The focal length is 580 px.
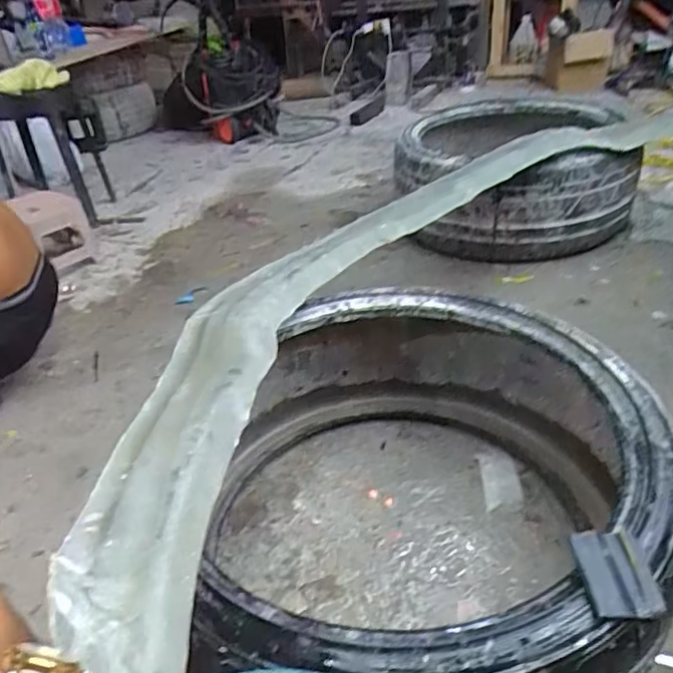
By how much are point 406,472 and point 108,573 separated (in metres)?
0.57

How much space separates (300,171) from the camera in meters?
2.43

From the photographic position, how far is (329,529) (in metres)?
0.87

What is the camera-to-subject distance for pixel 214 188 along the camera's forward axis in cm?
247.1

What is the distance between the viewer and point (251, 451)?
3.193 ft

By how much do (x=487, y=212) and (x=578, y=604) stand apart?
43.46 inches

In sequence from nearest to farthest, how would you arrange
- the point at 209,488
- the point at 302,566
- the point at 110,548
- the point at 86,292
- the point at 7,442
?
the point at 110,548 < the point at 209,488 < the point at 302,566 < the point at 7,442 < the point at 86,292

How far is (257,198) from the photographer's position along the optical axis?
2130mm

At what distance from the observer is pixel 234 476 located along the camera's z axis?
3.078 ft

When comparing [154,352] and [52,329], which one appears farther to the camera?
[52,329]

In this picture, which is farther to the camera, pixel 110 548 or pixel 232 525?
pixel 232 525

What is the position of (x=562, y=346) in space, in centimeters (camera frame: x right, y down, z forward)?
(30.1, 1.4, 78.3)

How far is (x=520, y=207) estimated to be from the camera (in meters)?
1.42

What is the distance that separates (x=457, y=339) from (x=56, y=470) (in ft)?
2.38

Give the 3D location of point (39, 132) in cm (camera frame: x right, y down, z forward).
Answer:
(-97.8, -67.0, 190.9)

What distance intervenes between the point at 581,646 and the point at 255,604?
0.27m

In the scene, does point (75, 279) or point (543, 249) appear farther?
point (75, 279)

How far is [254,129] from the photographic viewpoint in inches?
105.98

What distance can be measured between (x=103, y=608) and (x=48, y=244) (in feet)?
5.50

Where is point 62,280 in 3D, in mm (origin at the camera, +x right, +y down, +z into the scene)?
(-766, -157, 1613)

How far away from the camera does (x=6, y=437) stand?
1.10m

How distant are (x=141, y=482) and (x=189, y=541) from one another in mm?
94

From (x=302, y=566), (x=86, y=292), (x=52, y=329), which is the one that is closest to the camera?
(x=302, y=566)
